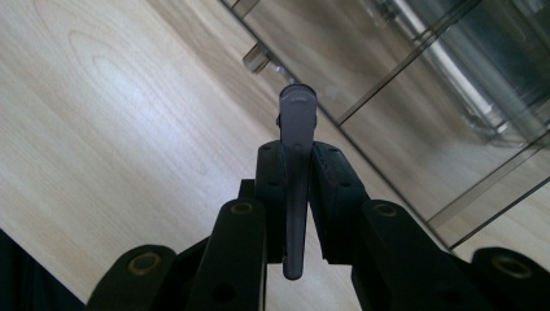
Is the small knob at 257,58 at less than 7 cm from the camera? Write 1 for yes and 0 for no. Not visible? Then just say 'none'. 0
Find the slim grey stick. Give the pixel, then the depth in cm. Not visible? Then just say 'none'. 296,130, 9.0 cm
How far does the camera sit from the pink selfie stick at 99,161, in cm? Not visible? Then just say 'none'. none
